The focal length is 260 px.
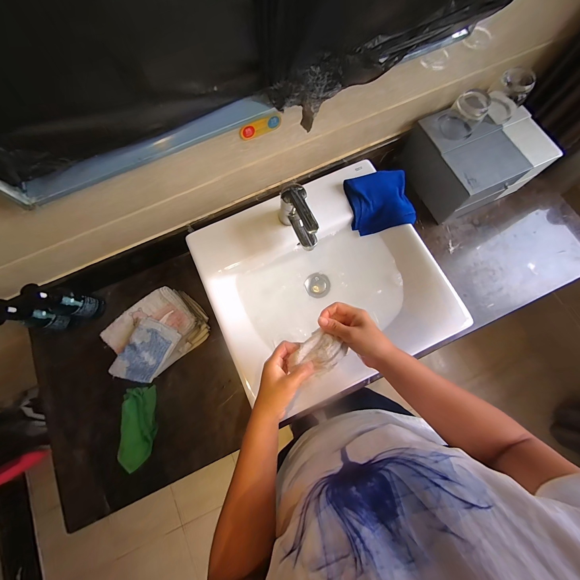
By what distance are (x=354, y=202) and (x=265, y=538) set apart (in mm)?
587

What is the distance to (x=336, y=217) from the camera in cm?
58.4

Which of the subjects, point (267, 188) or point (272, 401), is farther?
point (267, 188)

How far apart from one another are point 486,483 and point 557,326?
1.35 m

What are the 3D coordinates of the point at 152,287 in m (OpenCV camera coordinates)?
(-0.369, -0.008, 0.689)

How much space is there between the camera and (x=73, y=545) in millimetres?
1102

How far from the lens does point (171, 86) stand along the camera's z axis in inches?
13.31

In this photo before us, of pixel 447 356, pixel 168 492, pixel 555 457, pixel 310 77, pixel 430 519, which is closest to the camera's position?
pixel 430 519

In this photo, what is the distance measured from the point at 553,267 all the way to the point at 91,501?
1.24m

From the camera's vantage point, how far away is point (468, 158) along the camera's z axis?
1.915ft

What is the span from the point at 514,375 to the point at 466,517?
1.42 meters

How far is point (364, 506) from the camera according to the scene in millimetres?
224

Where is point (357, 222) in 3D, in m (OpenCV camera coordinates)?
(0.154, -0.153, 0.581)

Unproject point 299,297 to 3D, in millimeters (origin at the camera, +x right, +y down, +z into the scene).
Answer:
(22, 17, 581)

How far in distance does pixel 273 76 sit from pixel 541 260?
0.77 metres

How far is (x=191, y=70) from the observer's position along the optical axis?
33.1 centimetres

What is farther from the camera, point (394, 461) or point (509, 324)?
point (509, 324)

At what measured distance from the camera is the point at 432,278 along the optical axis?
54.3 cm

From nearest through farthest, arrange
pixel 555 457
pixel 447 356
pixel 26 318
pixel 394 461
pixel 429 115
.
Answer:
pixel 394 461
pixel 555 457
pixel 26 318
pixel 429 115
pixel 447 356

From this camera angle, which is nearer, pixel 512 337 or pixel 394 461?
pixel 394 461

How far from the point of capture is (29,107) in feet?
0.94

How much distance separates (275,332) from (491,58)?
813mm

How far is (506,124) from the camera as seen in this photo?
620 millimetres
